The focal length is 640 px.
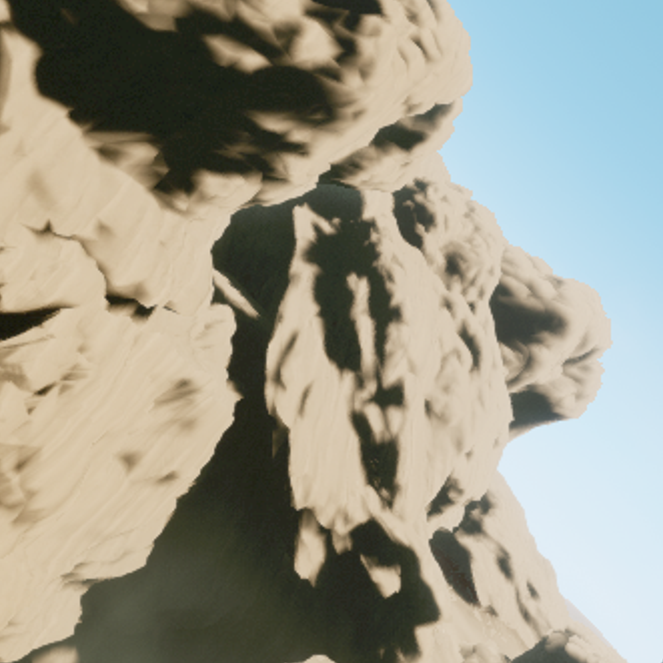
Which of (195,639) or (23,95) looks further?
(195,639)

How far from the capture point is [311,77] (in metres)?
25.5

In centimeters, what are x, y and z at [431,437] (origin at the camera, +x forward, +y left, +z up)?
(4690, -744, -710)

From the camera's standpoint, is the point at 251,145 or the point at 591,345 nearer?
the point at 251,145

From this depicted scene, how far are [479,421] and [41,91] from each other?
123 ft

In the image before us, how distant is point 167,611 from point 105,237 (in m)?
21.6

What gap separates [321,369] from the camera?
1703 inches

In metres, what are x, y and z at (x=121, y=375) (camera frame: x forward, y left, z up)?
(25.49, 7.30, -1.25)

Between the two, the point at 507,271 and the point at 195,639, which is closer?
the point at 195,639

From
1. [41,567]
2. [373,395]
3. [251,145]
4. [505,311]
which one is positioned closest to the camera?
[251,145]

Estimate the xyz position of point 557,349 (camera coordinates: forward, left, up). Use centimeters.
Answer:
(7111, -2592, -183)

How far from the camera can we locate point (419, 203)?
2255 inches

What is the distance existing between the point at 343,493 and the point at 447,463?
31.2 feet

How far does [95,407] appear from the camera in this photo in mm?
24544

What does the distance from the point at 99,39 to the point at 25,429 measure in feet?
43.9

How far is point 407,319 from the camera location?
47444mm

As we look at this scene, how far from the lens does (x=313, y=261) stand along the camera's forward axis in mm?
47907

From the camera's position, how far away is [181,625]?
38.6 metres

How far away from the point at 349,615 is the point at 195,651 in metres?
8.38

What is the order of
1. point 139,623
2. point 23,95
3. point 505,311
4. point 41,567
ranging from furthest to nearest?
point 505,311 > point 139,623 > point 41,567 > point 23,95

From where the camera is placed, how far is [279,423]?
131 ft

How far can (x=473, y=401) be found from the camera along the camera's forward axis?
5026 cm

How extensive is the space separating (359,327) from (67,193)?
82.6 ft
